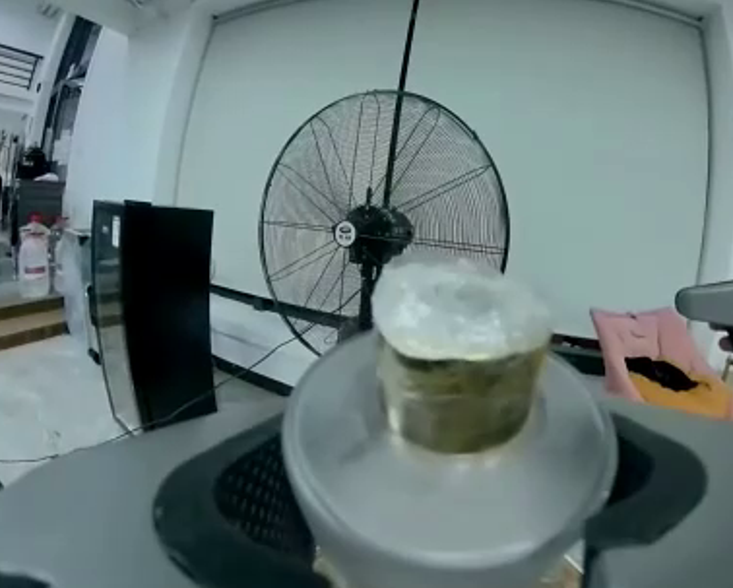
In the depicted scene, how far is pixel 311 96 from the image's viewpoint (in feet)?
5.427

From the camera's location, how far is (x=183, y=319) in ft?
4.296

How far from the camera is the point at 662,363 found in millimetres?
828

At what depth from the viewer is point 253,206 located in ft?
6.483

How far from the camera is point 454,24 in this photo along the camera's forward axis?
1.218m

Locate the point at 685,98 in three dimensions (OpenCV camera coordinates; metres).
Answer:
(1.727, -1.052, 0.771)

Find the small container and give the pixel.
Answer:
[456,363]

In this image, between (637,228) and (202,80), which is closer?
(637,228)

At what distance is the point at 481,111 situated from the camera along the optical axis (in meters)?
1.296

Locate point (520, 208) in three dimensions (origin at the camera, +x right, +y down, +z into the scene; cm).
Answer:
(79.8, -43.8, 133.6)

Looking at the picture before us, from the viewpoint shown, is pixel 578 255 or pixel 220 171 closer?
pixel 578 255

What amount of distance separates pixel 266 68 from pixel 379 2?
916 mm

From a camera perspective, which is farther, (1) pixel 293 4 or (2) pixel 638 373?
(1) pixel 293 4

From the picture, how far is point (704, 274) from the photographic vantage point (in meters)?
0.922

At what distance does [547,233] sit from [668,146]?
0.886 meters

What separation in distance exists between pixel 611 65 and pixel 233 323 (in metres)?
2.838

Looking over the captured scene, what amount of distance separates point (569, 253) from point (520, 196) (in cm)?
40.3

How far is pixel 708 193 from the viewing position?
841 millimetres
